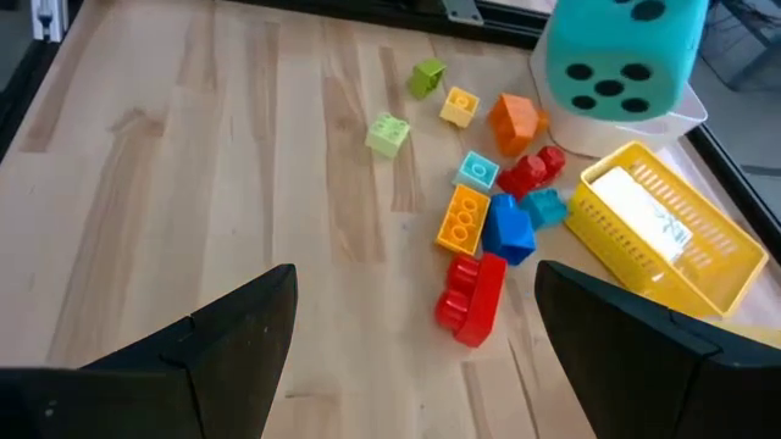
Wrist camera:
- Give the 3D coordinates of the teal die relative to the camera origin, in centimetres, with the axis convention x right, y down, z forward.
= (13.7, -9.6, 23.1)
